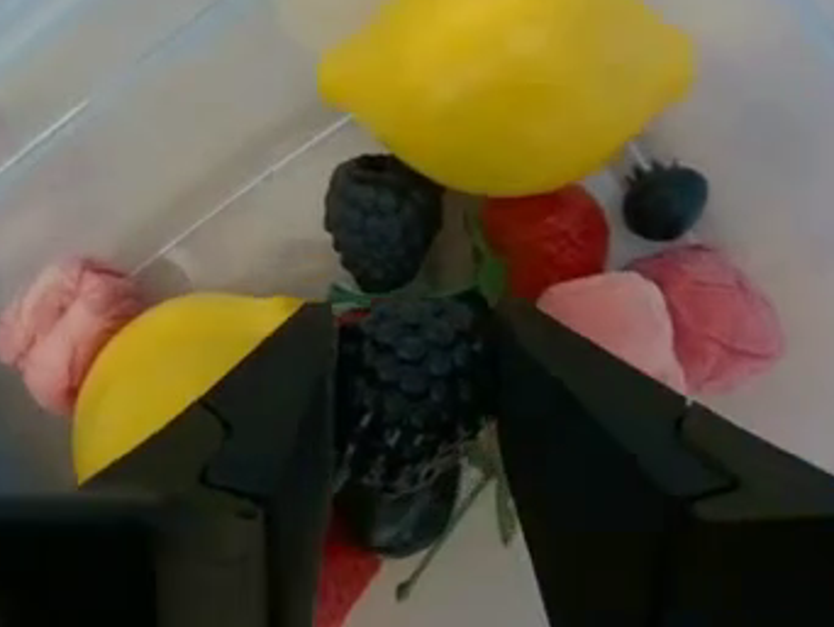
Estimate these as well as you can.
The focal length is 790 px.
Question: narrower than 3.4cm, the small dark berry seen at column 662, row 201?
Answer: yes

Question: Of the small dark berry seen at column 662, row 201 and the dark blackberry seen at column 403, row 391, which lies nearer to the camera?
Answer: dark blackberry

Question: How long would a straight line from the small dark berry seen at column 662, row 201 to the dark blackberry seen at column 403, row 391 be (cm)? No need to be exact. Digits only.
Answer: 8

